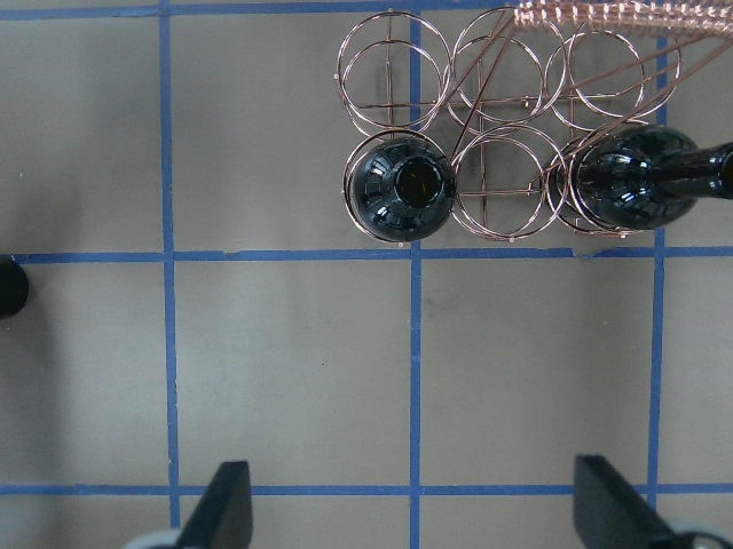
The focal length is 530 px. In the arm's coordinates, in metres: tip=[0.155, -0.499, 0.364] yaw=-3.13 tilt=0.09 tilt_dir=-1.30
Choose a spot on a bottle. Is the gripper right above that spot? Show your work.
Bottle: pixel (637, 180)
Going straight down, the gripper lands at: (391, 332)
Error right in the image ≈ 0.157 m
Error up in the image ≈ 0.116 m
Image right, in the arm's axes = (cos(yaw), sin(yaw)) = (cos(-3.13), sin(-3.13)) = (-1.000, -0.012)
Image up, in the arm's axes = (-sin(yaw), cos(yaw)) = (0.012, -1.000)
Move = error right × image right + error up × image up = 0.157 × (-1.000, -0.012) + 0.116 × (0.012, -1.000) = (-0.156, -0.118) m
Goal = tip + move = (0.155, -0.499) + (-0.156, -0.118) = (-0.001, -0.617) m
Distance to move = √((-0.156)² + (-0.118)²) = 0.196 m
Lined up (within 0.02 m)? 0.196 ≥ 0.02, so no
